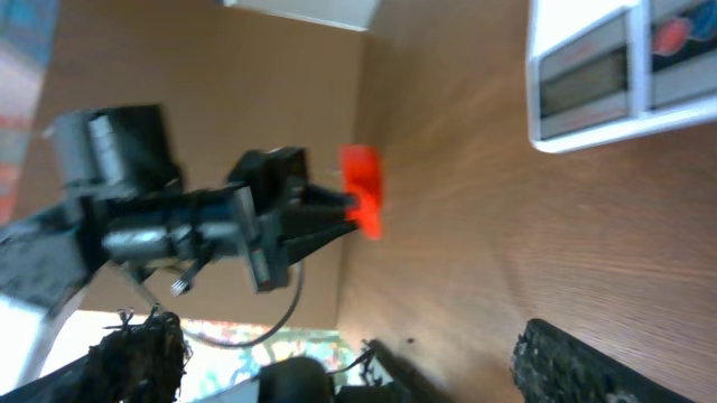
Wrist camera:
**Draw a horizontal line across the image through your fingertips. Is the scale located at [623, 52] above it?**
Yes.

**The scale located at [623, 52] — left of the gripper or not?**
No.

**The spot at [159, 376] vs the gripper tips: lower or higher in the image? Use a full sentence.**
In the image, the spot at [159, 376] appears lower than the gripper tips.

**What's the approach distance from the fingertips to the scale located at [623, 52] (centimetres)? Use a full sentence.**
Measured along the approach axis, the fingertips are short of the scale located at [623, 52] by 12.5 cm.

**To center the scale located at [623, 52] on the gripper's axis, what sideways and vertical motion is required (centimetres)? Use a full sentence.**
Aligning the claw with the scale located at [623, 52] in the gripper's own frame takes 13.4 cm to the right and 6.4 cm up.

